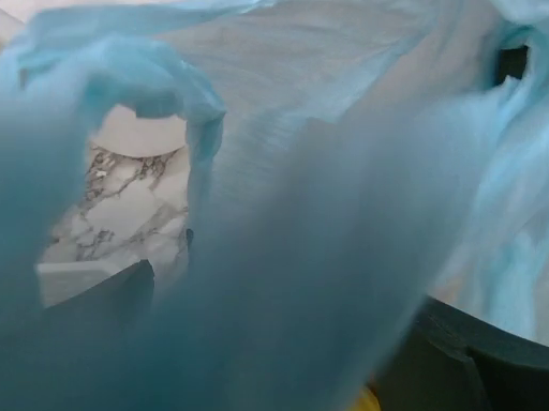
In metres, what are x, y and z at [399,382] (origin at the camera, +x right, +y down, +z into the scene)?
(0.032, 0.045, 0.104)

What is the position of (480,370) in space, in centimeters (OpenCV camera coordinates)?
(3.3, 2.6, 6.5)

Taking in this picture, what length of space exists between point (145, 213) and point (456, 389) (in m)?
0.315

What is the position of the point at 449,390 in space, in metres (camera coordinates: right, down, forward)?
(0.032, 0.034, 0.075)

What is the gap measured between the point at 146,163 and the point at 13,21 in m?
0.158

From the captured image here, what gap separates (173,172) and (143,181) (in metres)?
0.027

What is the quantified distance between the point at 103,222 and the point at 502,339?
0.323 meters

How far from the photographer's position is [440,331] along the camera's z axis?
0.086m

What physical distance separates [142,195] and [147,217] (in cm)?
2.2

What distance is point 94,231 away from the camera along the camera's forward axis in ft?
1.115

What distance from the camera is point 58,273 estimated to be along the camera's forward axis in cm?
24.2

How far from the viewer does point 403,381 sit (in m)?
0.101

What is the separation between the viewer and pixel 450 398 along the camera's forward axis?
0.075 m

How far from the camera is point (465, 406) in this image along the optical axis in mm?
69

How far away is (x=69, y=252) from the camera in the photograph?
1.079ft

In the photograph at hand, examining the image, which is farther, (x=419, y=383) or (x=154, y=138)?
(x=154, y=138)

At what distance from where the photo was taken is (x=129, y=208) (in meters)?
0.353

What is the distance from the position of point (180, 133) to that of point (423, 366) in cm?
30.4

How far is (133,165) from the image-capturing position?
37.1 cm
